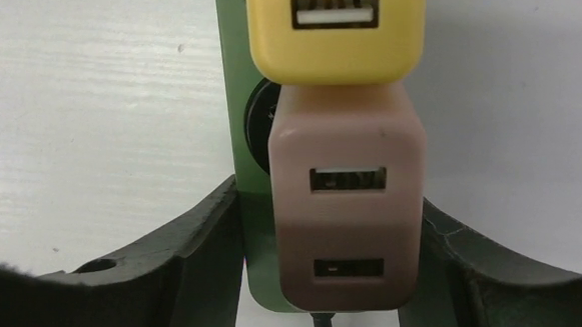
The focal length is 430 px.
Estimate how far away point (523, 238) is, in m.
0.16
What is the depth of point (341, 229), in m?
0.08
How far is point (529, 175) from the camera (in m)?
0.15
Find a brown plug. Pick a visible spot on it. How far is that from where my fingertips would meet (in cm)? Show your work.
Where the fingertips would meet: at (315, 183), depth ~ 15.0 cm
Brown plug: at (346, 178), depth ~ 8.1 cm
Ahead = object depth - fingertip depth = 8.1 - 15.0 = -6.9 cm
Right of the fingertips ~ 0.6 cm
Down from the fingertips ~ -0.8 cm
Straight-line distance = sqrt(ahead**2 + right**2 + down**2) = sqrt((-6.9)**2 + 0.6**2 + (-0.8)**2) = 7.0 cm
